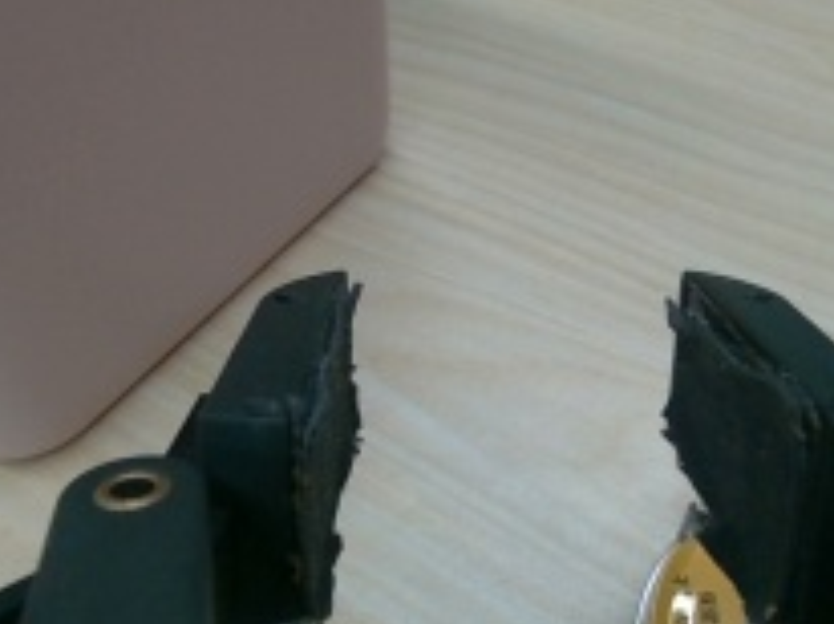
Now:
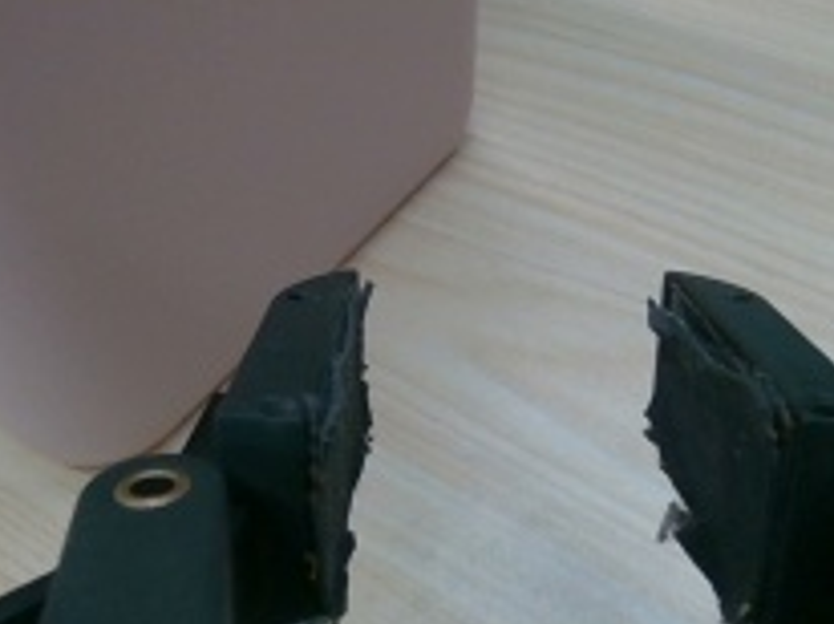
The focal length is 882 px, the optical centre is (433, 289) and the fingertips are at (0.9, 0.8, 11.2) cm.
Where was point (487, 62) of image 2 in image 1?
[404, 81]
